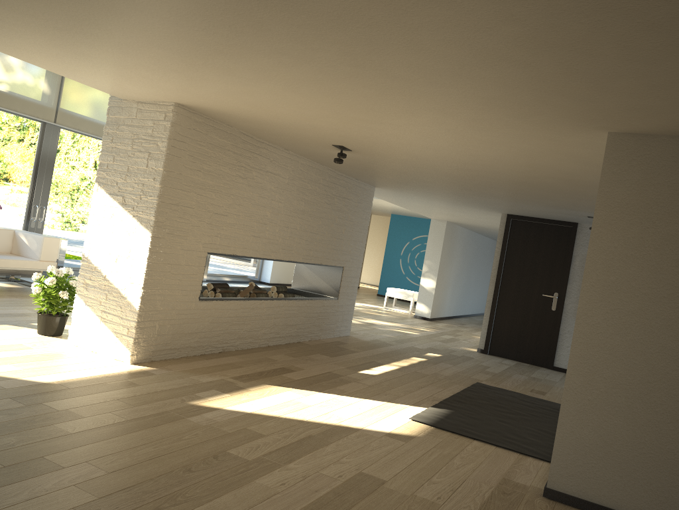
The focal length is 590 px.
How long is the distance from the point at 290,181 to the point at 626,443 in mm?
3843

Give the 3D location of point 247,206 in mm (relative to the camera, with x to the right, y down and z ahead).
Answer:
(-826, -370, 5286)

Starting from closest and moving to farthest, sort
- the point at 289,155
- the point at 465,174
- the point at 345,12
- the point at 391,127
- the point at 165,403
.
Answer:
1. the point at 345,12
2. the point at 165,403
3. the point at 391,127
4. the point at 465,174
5. the point at 289,155

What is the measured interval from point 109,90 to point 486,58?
304 cm

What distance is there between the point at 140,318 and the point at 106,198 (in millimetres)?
983

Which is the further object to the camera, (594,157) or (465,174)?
(465,174)

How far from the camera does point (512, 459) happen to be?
11.9ft

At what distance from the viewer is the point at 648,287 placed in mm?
2954

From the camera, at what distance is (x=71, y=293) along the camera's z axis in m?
4.94

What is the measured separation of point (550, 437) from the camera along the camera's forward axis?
4.28 meters

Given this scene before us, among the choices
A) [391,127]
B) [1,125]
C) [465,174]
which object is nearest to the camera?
[391,127]

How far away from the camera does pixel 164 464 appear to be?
106 inches

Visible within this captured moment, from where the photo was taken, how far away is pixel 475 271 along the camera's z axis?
45.5 feet

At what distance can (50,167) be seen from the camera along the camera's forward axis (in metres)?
7.98

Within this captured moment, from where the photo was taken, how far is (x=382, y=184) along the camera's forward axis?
7.16 meters

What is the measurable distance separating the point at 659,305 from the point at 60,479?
112 inches

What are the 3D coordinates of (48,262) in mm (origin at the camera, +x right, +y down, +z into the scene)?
(-3375, 176, 6809)

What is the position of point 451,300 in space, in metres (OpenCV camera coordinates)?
(2.35, 1.12, 12.39)

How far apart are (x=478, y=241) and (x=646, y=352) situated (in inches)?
428

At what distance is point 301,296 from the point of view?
7.34 metres

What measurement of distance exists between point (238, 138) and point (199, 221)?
0.81 meters

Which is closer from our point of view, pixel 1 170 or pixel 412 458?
pixel 412 458

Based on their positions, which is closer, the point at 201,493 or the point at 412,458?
the point at 201,493
